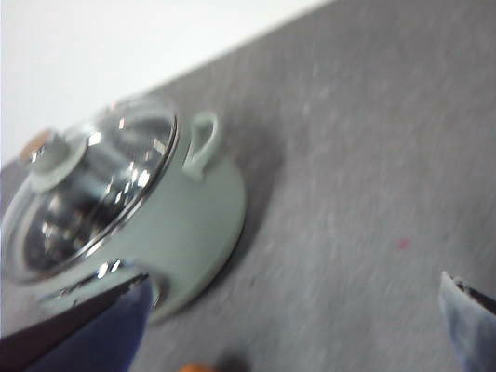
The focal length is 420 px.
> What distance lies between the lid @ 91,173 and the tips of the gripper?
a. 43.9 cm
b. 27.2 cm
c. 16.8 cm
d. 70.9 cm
a
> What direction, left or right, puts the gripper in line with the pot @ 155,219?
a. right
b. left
b
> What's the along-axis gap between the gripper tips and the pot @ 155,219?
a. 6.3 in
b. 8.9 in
b
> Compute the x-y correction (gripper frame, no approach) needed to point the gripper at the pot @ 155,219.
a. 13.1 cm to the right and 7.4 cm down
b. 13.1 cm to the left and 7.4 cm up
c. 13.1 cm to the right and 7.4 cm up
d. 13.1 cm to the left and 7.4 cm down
d
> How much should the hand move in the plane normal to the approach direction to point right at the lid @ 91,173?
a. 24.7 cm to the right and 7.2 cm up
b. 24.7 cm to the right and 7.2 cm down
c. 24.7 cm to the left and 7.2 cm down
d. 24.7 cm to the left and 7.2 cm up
c
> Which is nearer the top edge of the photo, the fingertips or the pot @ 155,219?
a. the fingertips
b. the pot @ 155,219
b
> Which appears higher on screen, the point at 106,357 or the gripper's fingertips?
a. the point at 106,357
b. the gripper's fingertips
b
